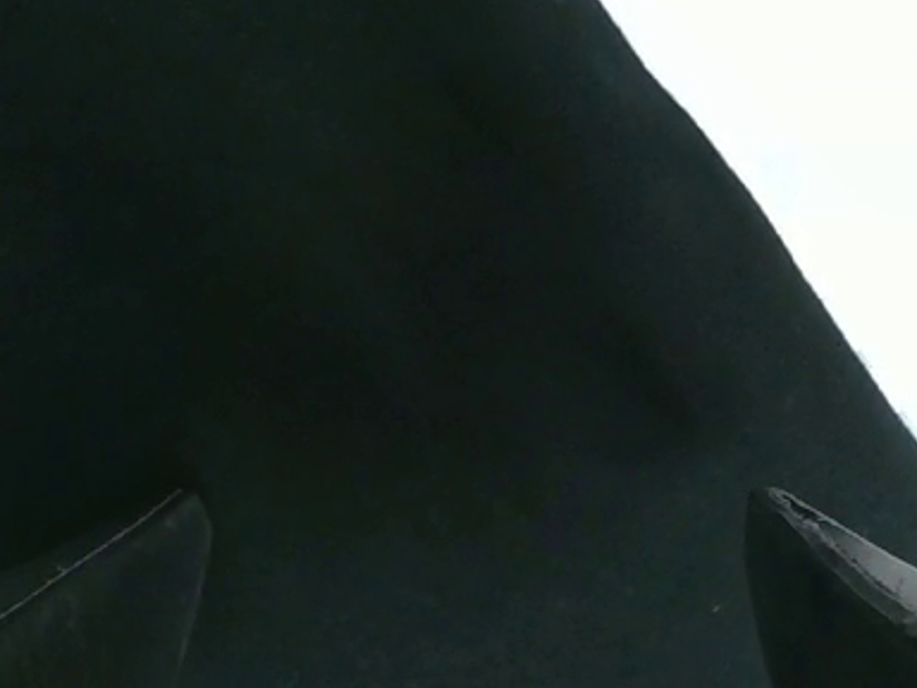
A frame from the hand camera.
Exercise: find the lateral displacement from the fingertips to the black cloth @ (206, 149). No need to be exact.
The arm's lateral step to align the jaws with the black cloth is 0.03 m to the left.
